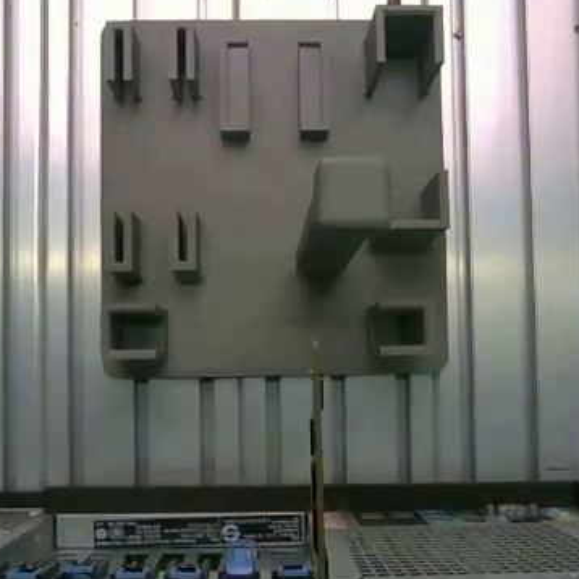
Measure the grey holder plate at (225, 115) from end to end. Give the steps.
Physical span ~ 21.5 cm
Edges: (274, 23), (274, 374)
Span in the image = 374 - 23 = 351 px
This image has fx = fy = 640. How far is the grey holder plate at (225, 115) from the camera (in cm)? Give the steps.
Depth = focal length * physical span / span in the image = 640 * 21.5 / 351 = 39.2 cm
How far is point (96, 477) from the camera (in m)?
0.385
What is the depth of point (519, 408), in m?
0.393
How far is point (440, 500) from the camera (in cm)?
37.1
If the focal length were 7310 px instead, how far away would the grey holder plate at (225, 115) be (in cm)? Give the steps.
Depth = focal length * physical span / span in the image = 7310 * 21.5 / 351 = 447.8 cm
